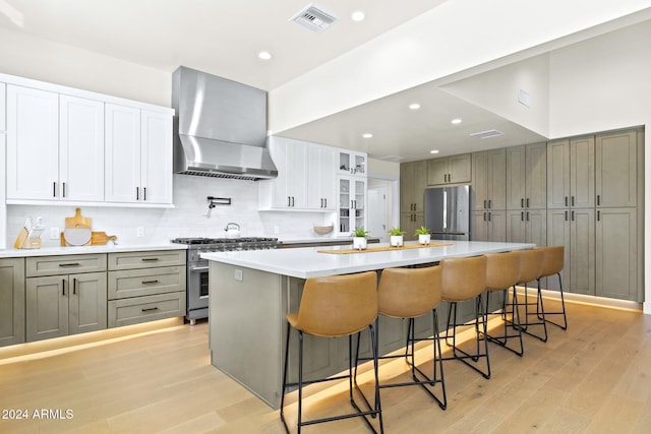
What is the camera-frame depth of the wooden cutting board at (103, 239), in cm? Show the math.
Edge pixels: (90, 238), (117, 238)
Actual span across the view ≈ 30.0 cm
Span in pixels = 117 - 90 = 27 px
Focal length ≈ 360 px
Distance from the camera = focal length × actual span / span in pixels = 360 × 30.0 / 27 = 400.0 cm
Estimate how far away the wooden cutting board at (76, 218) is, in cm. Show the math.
Edge pixels: (64, 219), (91, 219)
Actual span across the view ≈ 29.3 cm
Span in pixels = 91 - 64 = 27 px
Distance from the camera = focal length × actual span / span in pixels = 360 × 29.3 / 27 = 390.7 cm
